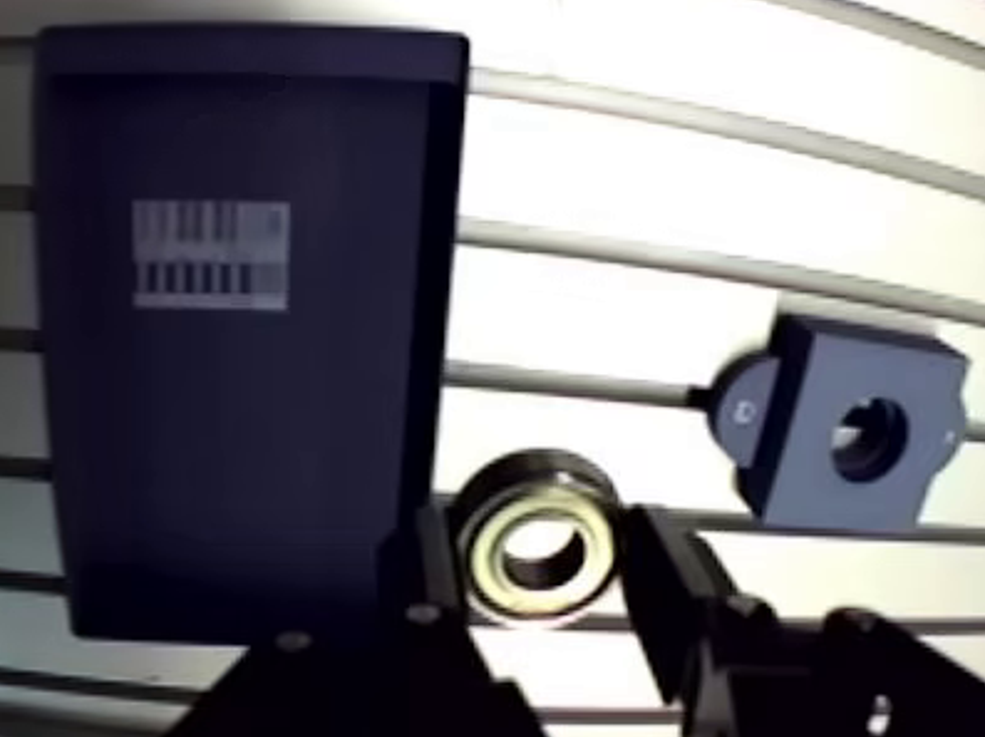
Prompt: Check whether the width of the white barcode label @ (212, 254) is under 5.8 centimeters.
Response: yes

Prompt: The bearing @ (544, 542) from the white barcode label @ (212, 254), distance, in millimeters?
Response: 166

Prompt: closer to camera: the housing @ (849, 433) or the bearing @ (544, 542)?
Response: bearing

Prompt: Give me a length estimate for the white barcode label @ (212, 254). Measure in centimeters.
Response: 5.1

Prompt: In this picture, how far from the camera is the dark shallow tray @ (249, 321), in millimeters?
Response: 309

